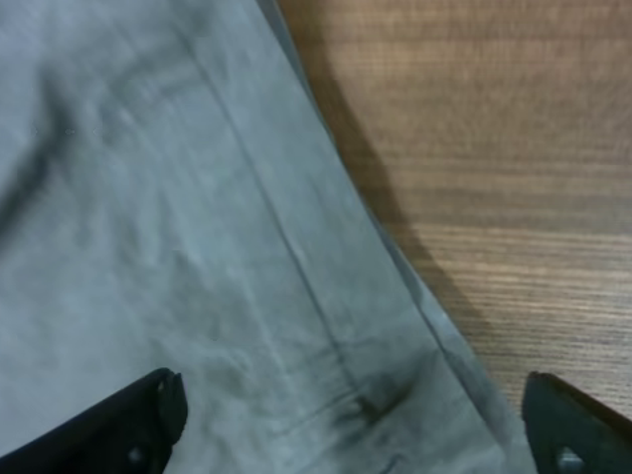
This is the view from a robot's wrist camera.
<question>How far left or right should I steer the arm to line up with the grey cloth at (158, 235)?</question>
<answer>Taken left-right from the claw, the grey cloth is located 8 cm left.</answer>
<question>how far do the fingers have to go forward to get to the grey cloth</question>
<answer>Depth-wise, along the approach, the grey cloth lies in front of the fingers by 8 cm.</answer>
